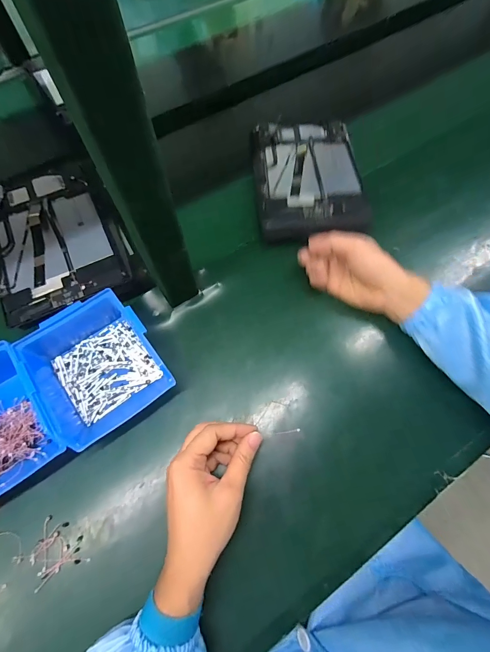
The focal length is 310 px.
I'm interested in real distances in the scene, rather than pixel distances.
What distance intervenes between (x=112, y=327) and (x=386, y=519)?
0.384 m

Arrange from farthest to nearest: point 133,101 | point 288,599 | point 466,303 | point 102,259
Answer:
point 102,259
point 466,303
point 288,599
point 133,101

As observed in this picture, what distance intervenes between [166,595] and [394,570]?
31.3cm

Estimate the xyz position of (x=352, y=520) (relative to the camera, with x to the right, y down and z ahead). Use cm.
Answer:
(11.2, 20.2, 32.3)

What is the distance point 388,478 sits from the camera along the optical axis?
340mm

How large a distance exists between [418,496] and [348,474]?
77mm

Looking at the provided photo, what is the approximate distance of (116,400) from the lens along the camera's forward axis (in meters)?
0.369

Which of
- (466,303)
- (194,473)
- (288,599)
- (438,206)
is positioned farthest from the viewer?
(438,206)

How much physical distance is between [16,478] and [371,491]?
1.215 ft

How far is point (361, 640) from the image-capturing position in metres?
0.311

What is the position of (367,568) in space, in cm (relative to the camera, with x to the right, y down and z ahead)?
(15.7, 31.2, 39.8)

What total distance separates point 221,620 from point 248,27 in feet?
4.554

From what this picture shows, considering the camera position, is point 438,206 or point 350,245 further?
point 438,206

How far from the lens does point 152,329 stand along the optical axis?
398 mm

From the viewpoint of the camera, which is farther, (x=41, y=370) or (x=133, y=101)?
(x=41, y=370)

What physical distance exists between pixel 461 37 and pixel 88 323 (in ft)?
6.112

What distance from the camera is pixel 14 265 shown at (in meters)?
0.400

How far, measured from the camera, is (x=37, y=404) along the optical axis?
307 millimetres

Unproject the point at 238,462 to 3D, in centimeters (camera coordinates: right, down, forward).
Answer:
(-0.7, 12.9, 29.2)

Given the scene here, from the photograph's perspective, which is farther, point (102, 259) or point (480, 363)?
point (102, 259)

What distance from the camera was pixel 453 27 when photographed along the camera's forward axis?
123.6 cm

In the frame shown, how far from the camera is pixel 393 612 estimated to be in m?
0.347

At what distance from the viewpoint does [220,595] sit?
0.299 metres
